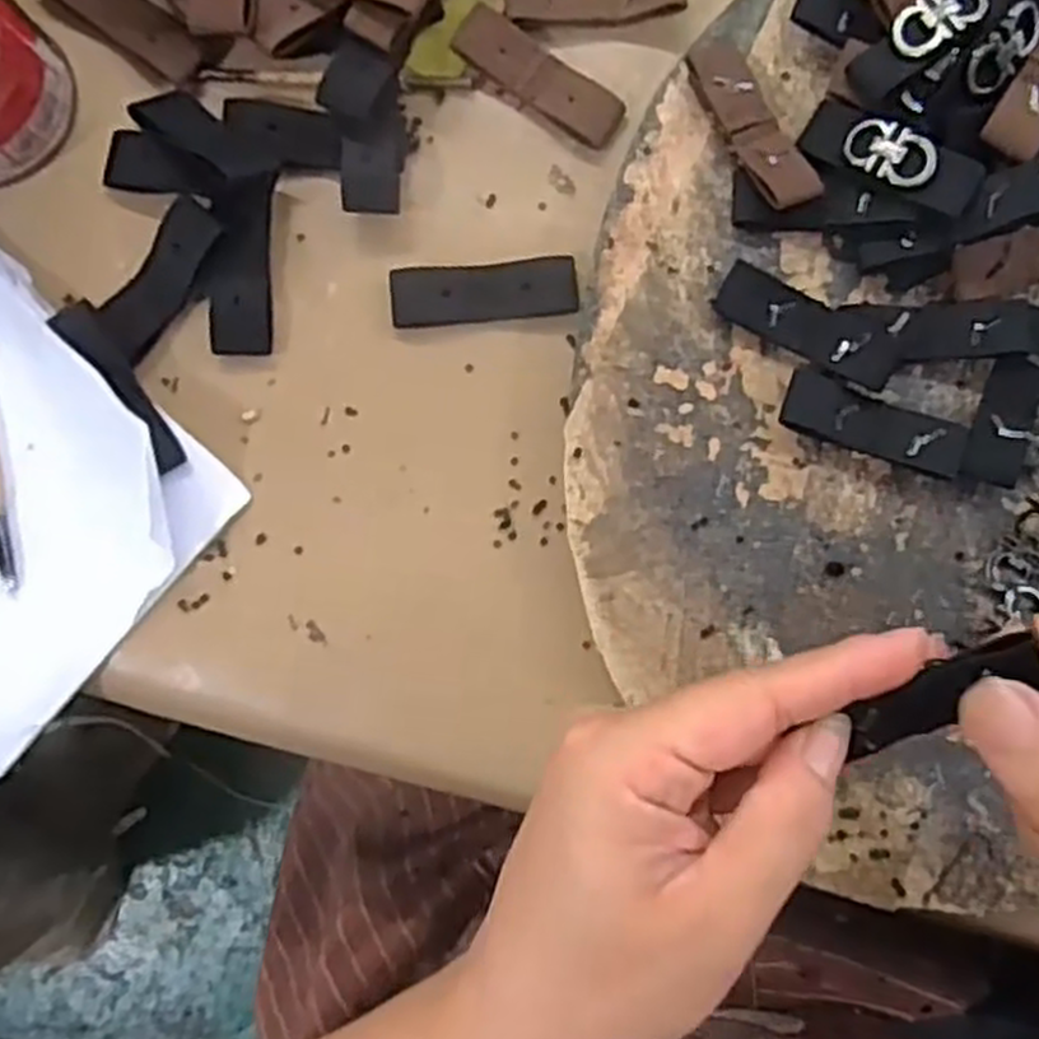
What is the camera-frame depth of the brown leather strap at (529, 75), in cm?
34.7
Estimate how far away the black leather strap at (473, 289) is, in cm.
34.4
